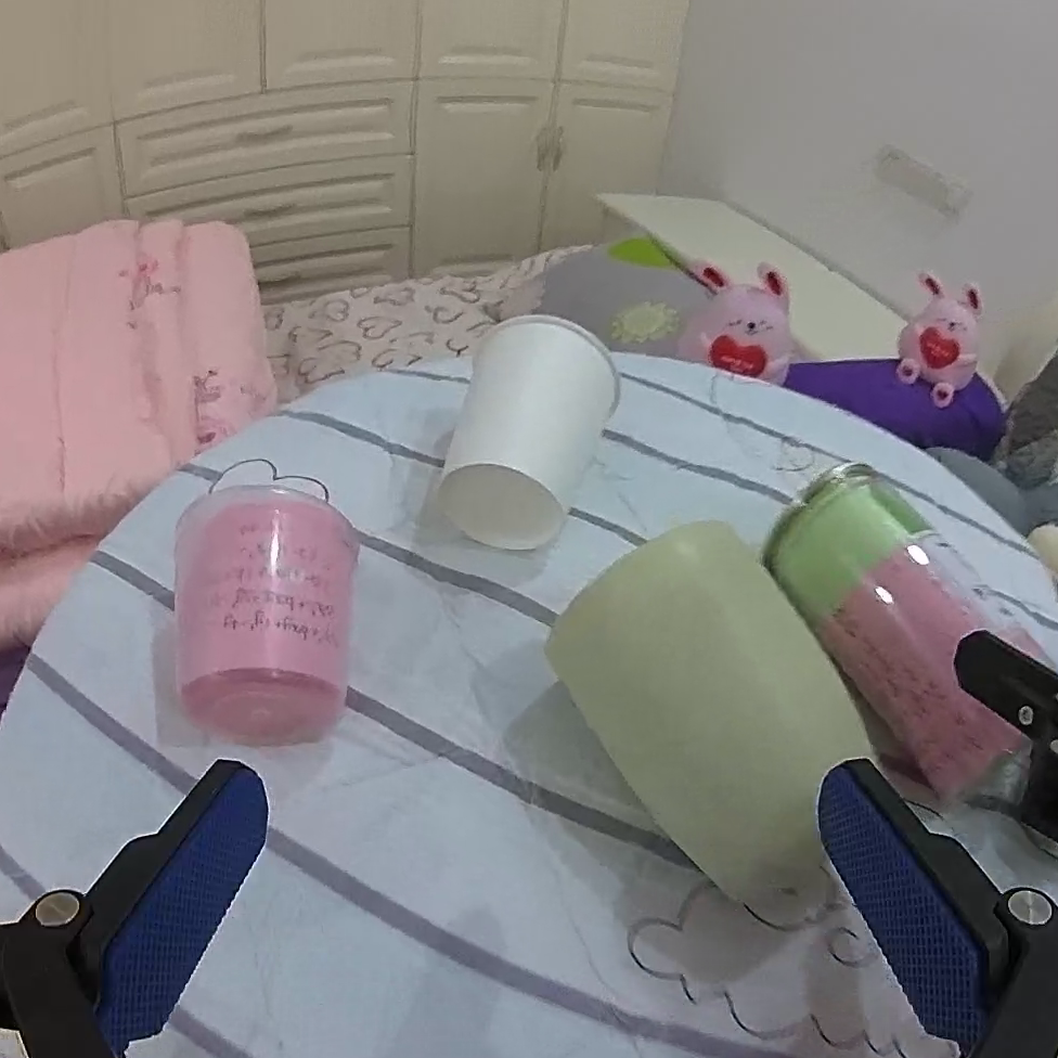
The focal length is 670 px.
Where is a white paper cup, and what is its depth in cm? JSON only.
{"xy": [526, 430], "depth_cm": 25.8}
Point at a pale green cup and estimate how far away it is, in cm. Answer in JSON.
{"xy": [705, 707], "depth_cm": 16.9}
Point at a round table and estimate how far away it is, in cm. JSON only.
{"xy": [443, 944], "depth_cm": 17.5}
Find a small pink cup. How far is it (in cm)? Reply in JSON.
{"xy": [259, 607], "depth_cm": 19.0}
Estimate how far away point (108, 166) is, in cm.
119.0
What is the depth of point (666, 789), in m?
0.174
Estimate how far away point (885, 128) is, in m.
1.030
